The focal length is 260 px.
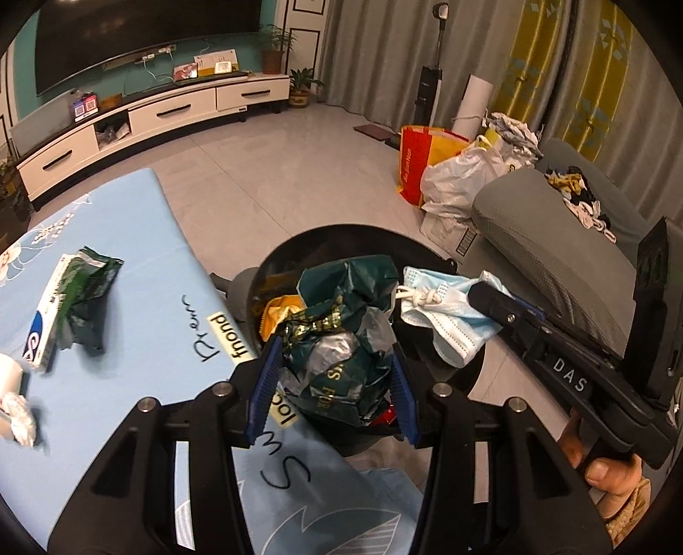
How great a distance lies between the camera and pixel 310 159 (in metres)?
1.30

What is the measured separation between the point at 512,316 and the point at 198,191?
1195mm

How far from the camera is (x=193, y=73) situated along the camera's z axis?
124.8 centimetres

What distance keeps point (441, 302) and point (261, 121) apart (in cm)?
196.0

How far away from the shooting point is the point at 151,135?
1.20 meters

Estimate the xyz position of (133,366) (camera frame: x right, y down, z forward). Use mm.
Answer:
(-162, 75, 161)

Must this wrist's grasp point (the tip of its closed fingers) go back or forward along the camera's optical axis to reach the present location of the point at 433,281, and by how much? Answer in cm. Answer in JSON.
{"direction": "forward", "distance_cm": 4.6}

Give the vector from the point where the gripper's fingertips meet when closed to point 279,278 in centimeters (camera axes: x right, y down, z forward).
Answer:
(-5.3, -3.1, 13.8)

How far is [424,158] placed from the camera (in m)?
0.99

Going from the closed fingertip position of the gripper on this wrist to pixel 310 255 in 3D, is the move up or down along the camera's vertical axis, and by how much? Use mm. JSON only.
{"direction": "up", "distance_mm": 56}

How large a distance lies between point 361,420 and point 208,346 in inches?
5.52

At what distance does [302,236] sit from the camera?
27.3 centimetres

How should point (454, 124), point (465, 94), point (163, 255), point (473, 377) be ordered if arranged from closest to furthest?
point (473, 377), point (163, 255), point (465, 94), point (454, 124)

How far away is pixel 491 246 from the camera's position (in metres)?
0.58

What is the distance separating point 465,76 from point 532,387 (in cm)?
179.0

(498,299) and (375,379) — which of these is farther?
(498,299)

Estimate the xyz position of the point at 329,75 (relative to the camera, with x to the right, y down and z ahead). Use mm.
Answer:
(-13, -1871, 1951)

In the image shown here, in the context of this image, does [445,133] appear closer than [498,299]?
No

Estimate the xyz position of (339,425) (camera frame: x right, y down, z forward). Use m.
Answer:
(0.006, 0.099, 0.153)

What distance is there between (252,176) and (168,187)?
41.8 cm

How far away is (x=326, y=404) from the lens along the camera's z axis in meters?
0.10

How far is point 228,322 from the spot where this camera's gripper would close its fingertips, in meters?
0.11

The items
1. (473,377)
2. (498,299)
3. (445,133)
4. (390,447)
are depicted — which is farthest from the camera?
(445,133)

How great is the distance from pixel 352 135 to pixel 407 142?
777mm

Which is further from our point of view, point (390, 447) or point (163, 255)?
point (390, 447)

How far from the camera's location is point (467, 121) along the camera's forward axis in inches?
47.49

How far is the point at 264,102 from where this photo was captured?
1614mm
